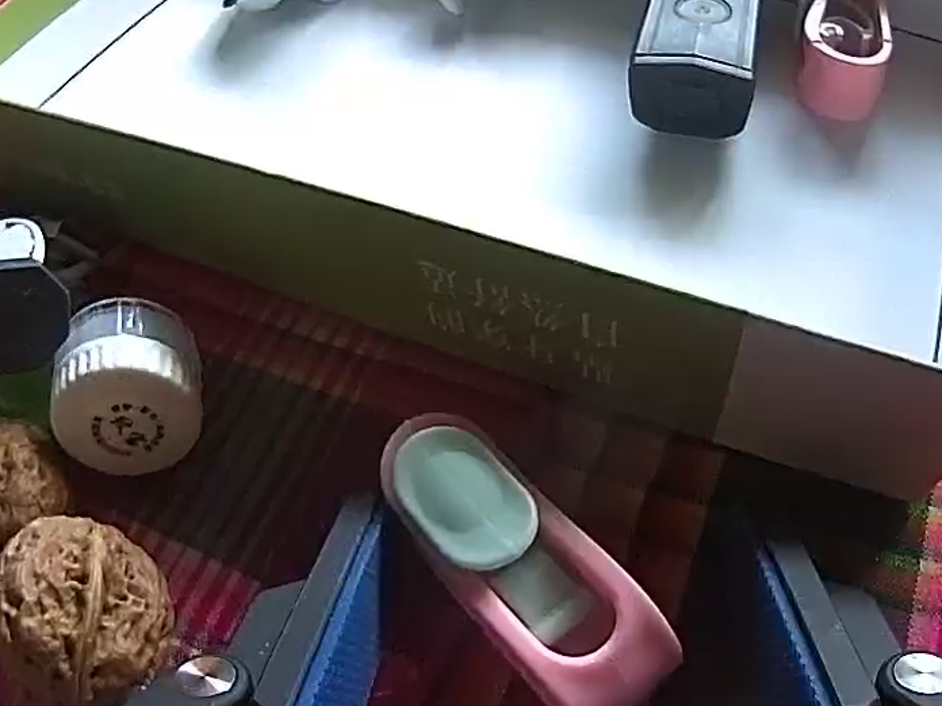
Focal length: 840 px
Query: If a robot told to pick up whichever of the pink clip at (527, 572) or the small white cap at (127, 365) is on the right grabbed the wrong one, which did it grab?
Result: The small white cap.
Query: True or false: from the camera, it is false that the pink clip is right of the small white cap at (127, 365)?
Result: False.
